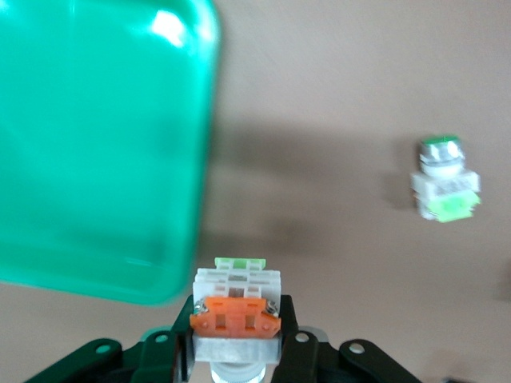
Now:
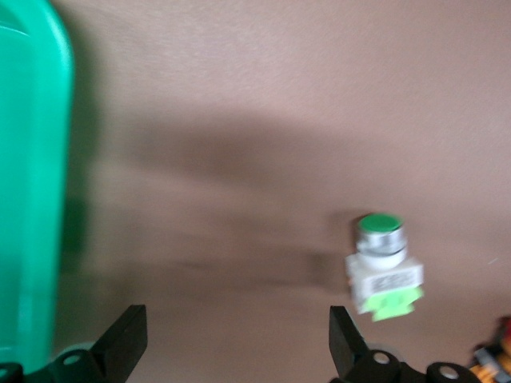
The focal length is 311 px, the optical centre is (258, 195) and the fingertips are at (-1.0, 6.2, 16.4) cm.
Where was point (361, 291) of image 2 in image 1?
[425, 197]
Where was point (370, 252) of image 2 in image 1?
[431, 162]
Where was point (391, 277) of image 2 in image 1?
[451, 184]
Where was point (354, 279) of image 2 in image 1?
[419, 191]
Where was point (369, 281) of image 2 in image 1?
[431, 186]
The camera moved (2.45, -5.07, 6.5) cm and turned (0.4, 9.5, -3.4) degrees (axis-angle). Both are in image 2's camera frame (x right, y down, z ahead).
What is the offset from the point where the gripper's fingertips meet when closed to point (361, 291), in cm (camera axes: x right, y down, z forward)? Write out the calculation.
Same point in image 1: (425, 197)
Lens distortion: small
With the camera's turn undone = (425, 197) rotated by (-0.4, -9.5, 3.4) degrees = (363, 207)
Shift in y = 207 − 291 = -84 px
Pixels from centre = 207 − 195 = 12 px
Depth = (focal length × move down − pixels from centre × move ahead) / shift = (311 × (-5.07) − 12 × 6.5) / (-84) = (-1576.77 − 78) / (-84) = -1654.77 / (-84) = 19.7 cm
Right of the camera = (x − centre x) × depth / focal length = (361 − 258) × 19.7 / 311 = 6.5 cm
Down from the camera = (y − centre y) × depth / focal length = (291 − 195) × 19.7 / 311 = 6.1 cm
From the fingertips = (right, down, depth) − fingertips = (6.5, 6.1, 19.7) − (-1.0, 6.2, 16.4) = (7.5, -0.1, 3.3) cm
Is that point where the fingertips would close? no
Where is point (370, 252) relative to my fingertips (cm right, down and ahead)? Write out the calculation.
Same point in image 1: (431, 162)
Lens distortion: small
With the camera's turn undone = (431, 162) rotated by (-0.4, -9.5, 3.4) degrees = (370, 175)
Shift in y = 175 − 252 = -77 px
Pixels from centre = 175 − 195 = -20 px
Depth = (focal length × move down − pixels from centre × move ahead) / shift = (311 × (-5.07) − (-20) × 6.5) / (-77) = (-1576.77 − (-130)) / (-77) = -1446.77 / (-77) = 18.8 cm
Right of the camera = (x − centre x) × depth / focal length = (370 − 258) × 18.8 / 311 = 6.8 cm
Down from the camera = (y − centre y) × depth / focal length = (252 − 195) × 18.8 / 311 = 3.4 cm
From the fingertips = (right, down, depth) − fingertips = (6.8, 3.4, 18.8) − (-1.0, 6.2, 16.4) = (7.8, -2.8, 2.4) cm
Is that point where the fingertips would close? no
